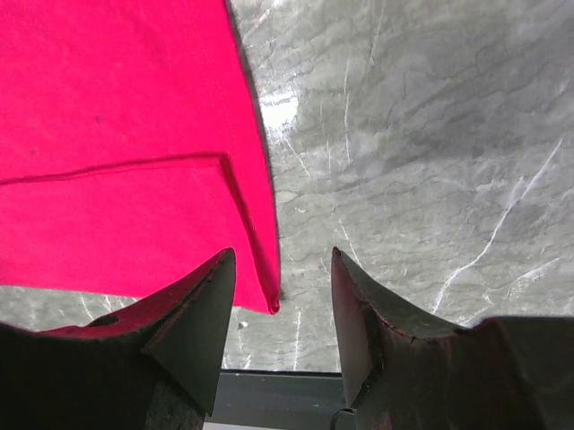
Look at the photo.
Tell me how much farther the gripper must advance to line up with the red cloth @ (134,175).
7.1 cm

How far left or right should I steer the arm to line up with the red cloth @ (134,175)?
9.2 cm to the left

